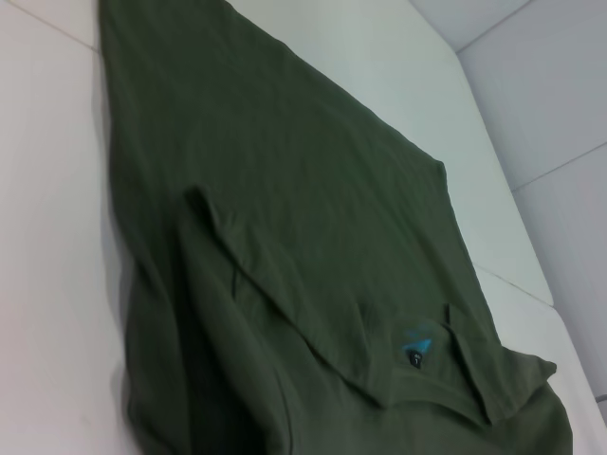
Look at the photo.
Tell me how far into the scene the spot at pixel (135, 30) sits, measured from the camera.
15.5 in
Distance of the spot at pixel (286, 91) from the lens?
20.6 in
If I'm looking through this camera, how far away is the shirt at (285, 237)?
16.5 in
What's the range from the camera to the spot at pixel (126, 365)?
10.8 in
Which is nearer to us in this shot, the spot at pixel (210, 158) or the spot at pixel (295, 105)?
The spot at pixel (210, 158)
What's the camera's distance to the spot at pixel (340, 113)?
23.4 in
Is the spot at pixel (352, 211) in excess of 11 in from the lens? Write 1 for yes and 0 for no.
1
